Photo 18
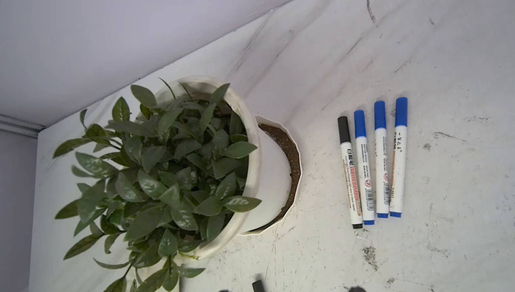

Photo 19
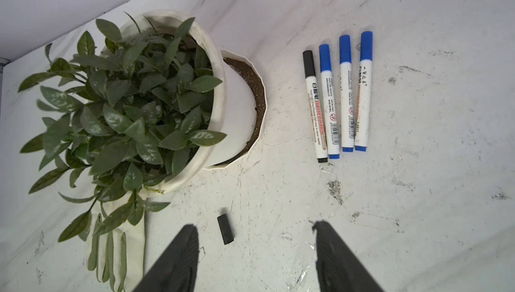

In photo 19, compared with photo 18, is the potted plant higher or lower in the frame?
Higher.

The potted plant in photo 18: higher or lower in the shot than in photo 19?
Lower.

